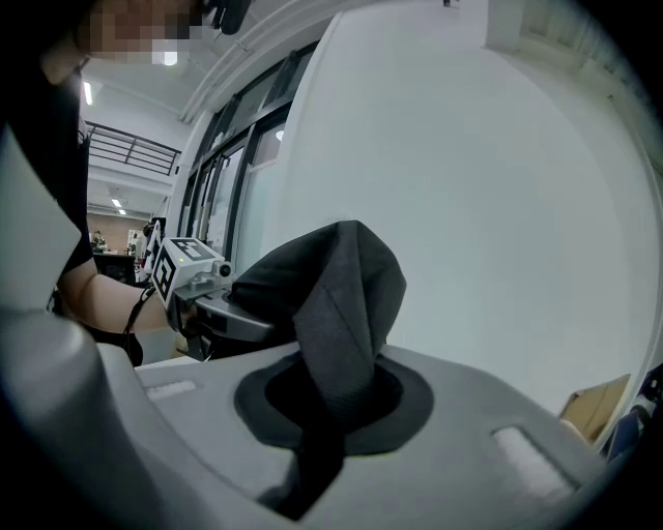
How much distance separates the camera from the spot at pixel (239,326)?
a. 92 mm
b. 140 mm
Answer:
b.
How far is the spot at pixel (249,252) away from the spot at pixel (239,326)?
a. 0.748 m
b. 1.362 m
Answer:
b.
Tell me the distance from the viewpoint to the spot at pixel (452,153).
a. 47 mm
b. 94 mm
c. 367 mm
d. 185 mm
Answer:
c.
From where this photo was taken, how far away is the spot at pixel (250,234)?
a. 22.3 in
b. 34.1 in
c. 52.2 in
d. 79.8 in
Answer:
c.
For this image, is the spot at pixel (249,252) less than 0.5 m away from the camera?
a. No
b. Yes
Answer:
a.
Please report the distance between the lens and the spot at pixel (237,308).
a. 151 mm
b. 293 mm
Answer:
a.
